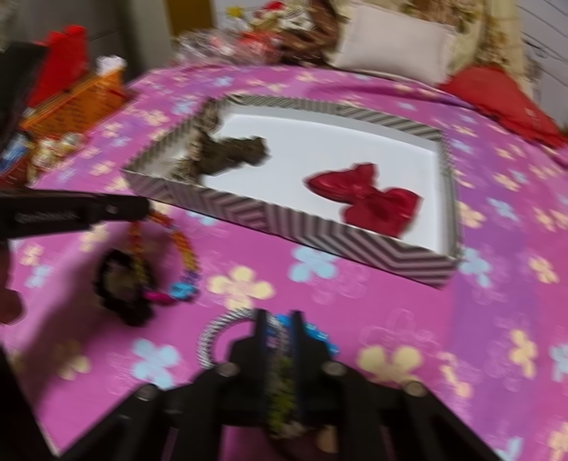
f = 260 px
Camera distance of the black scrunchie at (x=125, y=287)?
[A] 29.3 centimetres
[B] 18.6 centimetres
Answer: [B] 18.6 centimetres
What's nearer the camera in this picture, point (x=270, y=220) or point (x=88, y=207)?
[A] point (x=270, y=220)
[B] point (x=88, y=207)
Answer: [B] point (x=88, y=207)
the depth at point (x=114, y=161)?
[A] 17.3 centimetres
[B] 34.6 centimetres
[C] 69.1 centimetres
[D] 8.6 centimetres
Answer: [B] 34.6 centimetres
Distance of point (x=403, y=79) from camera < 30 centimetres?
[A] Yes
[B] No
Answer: [B] No
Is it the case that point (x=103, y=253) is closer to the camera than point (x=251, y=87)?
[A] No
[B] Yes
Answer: [B] Yes
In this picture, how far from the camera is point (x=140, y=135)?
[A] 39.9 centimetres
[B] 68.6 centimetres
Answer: [A] 39.9 centimetres
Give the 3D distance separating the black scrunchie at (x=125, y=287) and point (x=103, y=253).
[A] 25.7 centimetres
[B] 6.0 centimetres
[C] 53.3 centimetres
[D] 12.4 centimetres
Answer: [B] 6.0 centimetres
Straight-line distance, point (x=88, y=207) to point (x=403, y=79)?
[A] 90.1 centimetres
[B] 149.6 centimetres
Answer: [A] 90.1 centimetres
